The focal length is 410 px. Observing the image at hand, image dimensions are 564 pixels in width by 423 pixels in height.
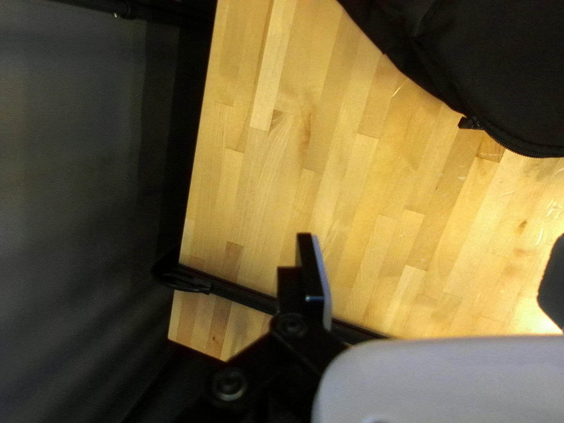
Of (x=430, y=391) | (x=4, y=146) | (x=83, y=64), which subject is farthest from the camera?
(x=83, y=64)

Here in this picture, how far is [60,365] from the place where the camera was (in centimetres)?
66.8

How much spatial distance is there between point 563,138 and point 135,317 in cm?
79.5

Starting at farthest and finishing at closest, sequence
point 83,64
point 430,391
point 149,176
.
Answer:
point 149,176
point 83,64
point 430,391

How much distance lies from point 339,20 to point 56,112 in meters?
0.378

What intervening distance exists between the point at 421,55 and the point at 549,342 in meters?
0.444

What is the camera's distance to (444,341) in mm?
81

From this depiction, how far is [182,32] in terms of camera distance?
0.753 meters

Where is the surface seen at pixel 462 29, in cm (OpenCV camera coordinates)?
(18.8, -19.0, 44.0)

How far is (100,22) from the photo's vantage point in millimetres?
558

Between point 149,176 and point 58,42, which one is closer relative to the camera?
point 58,42

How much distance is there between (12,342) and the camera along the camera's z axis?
55.4cm

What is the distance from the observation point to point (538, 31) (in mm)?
429

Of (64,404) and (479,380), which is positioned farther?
(64,404)

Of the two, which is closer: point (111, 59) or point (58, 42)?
point (58, 42)

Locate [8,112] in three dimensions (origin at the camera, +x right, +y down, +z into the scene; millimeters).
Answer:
(-315, -114, 463)

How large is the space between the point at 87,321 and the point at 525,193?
0.698 m

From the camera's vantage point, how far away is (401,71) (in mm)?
496

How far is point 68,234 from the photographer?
1.993ft

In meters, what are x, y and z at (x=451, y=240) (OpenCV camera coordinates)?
(0.220, 0.038, 0.543)

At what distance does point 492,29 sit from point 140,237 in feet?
2.160

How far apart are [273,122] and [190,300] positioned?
0.330m

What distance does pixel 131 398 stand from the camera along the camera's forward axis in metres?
0.939
